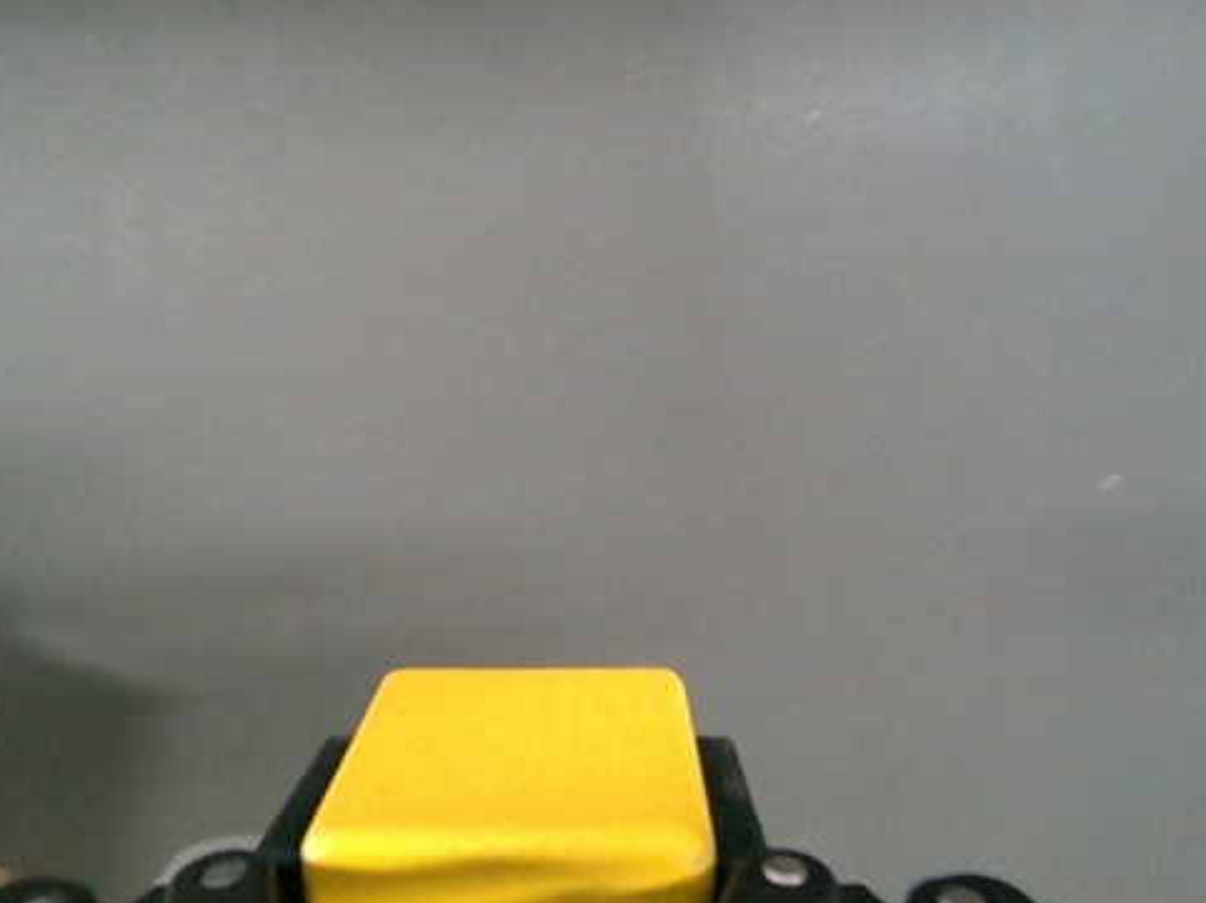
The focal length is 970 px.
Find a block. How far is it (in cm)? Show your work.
Position in the image: (511, 849)
Opposite edges: (304, 861), (714, 861)
Size in pixels = 714 − 304 = 410 px
Physical size ≈ 4.9 cm
Distance from the camera = focal length × physical size ÷ size in pixels = 970 × 4.9 ÷ 410 = 11.6 cm
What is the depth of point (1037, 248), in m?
0.506
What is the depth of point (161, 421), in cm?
53.9
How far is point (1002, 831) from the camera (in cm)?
57.6
